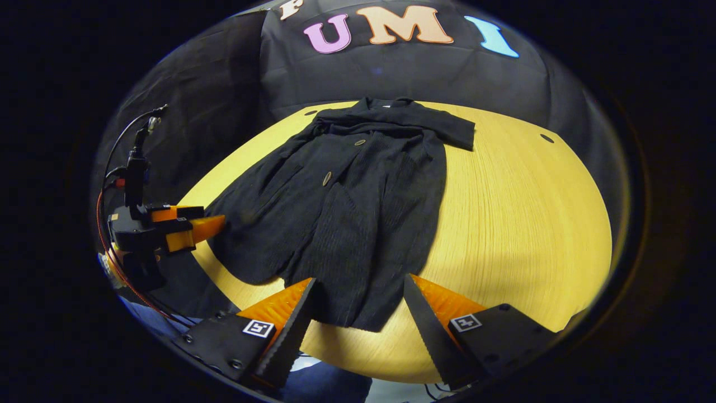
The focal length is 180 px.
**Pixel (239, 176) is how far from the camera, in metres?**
0.300 metres

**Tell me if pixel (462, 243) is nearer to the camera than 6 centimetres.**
no

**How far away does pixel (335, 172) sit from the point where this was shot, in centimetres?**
22.9 centimetres

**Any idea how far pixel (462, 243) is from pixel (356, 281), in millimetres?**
97 millimetres

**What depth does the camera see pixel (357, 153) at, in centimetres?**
25.4 centimetres

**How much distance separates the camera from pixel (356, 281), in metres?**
0.132 metres

